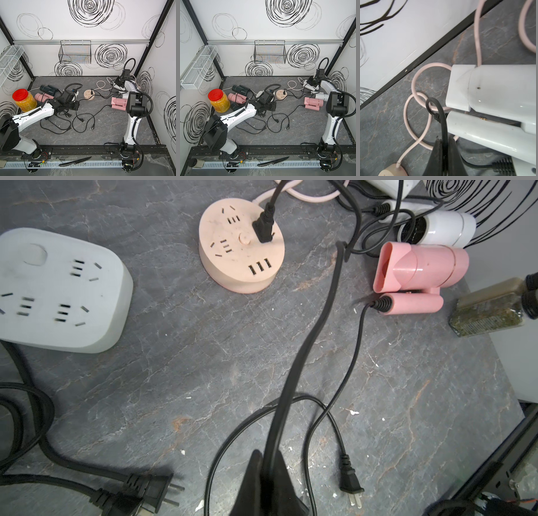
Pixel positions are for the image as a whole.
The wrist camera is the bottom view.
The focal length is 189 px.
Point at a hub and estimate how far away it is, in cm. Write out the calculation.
Position in the image: (232, 267)
Endpoints: (199, 246), (284, 246)
Size in the image = 284 - 199 = 85 px
Actual size ≈ 10.8 cm
Distance = focal length · actual size / size in the image = 189 · 10.8 / 85 = 24.0 cm
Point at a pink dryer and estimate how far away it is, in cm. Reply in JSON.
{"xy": [419, 267], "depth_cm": 28.9}
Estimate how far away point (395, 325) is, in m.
0.332
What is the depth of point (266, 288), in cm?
26.6
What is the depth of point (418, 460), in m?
0.297
